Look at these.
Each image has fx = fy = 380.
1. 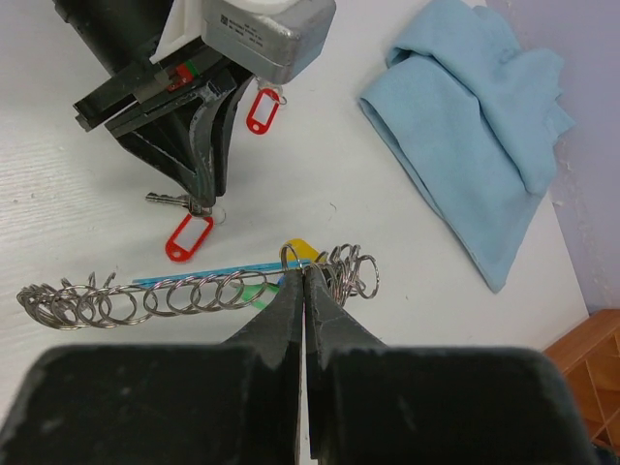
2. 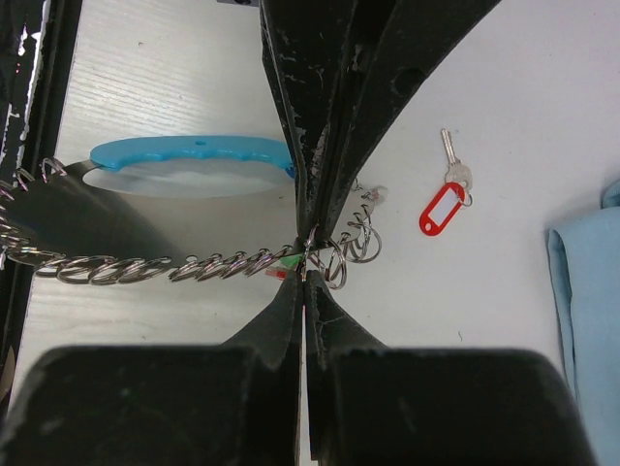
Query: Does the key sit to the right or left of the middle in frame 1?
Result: left
